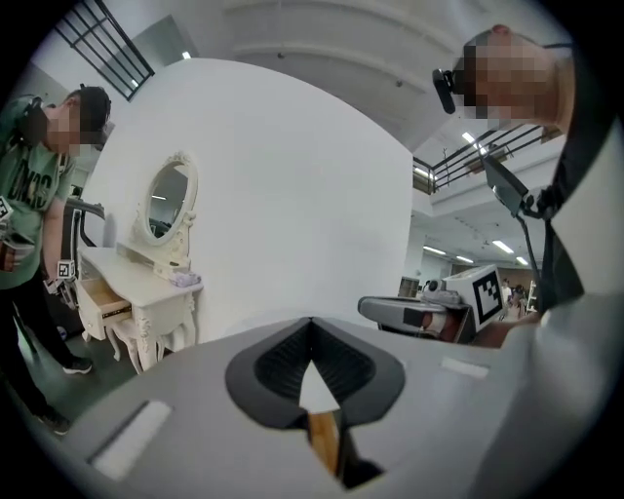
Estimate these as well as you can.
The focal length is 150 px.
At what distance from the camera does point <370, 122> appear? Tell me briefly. About 889 mm from the camera.
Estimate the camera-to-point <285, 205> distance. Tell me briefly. Point <285, 205> sits about 824 mm away.
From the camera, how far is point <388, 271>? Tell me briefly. Roughly 863 mm.
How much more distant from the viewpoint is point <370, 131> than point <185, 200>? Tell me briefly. Approximately 144 mm.
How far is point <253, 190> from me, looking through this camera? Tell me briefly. Roughly 814 mm.
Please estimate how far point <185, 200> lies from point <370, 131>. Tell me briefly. They're about 1363 mm apart.
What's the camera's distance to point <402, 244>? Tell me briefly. Close to 876 mm.
